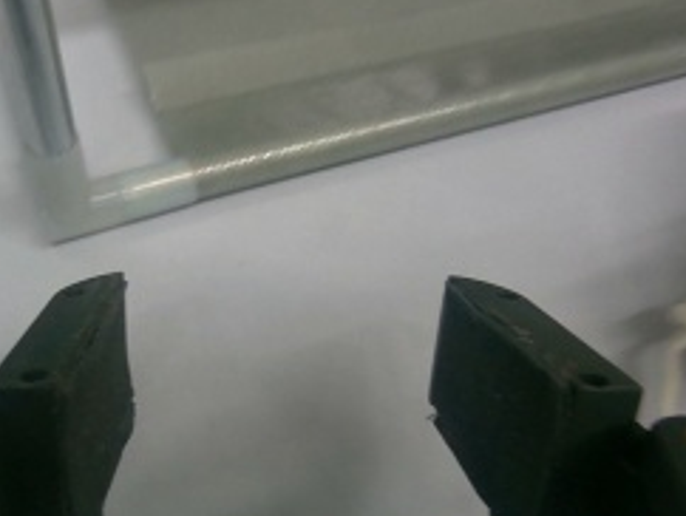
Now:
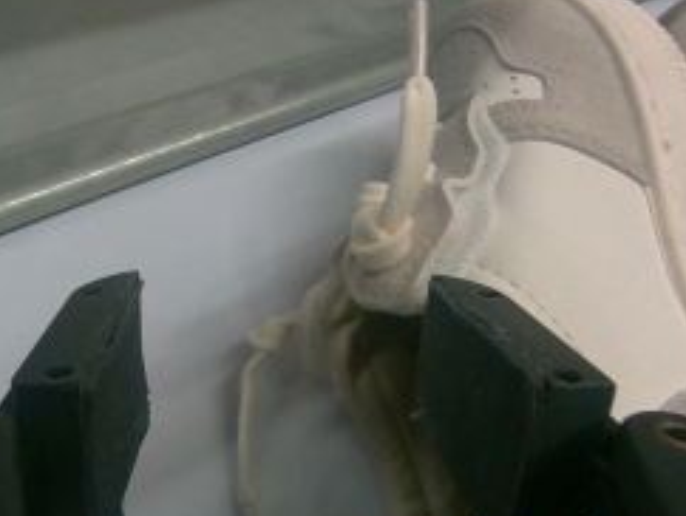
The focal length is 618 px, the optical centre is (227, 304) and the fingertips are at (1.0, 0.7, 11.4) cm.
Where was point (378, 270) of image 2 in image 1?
out of view
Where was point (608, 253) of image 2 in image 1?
out of view
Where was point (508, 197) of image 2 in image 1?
out of view
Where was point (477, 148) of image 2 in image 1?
out of view
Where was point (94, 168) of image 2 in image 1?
[459, 101]
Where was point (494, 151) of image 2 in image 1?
out of view
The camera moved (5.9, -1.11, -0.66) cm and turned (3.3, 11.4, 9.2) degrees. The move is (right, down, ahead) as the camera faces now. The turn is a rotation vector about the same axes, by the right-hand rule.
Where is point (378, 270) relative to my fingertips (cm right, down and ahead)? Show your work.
In image 1: out of view, so can't triangulate
Estimated depth ≈ 11.3 cm
Right of the camera = (x − centre x) × depth / focal length = (378 − 227) × 11.3 / 618 = 2.8 cm
Down from the camera = (y − centre y) × depth / focal length = (270 − 304) × 11.3 / 618 = -0.6 cm
Offset = (right, down, depth) − fingertips = (2.8, -0.6, 11.3) − (1.0, 0.7, 11.4) = (1.8, -1.3, -0.1) cm
Between the fingers? maybe
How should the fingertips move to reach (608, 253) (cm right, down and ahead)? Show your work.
In image 1: out of view, so can't triangulate
Estimated depth ≈ 10.7 cm
Right of the camera = (x − centre x) × depth / focal length = (608 − 227) × 10.7 / 618 = 6.6 cm
Down from the camera = (y − centre y) × depth / focal length = (253 − 304) × 10.7 / 618 = -0.9 cm
Offset = (right, down, depth) − fingertips = (6.6, -0.9, 10.7) − (1.0, 0.7, 11.4) = (5.6, -1.6, -0.7) cm
Between the fingers? no
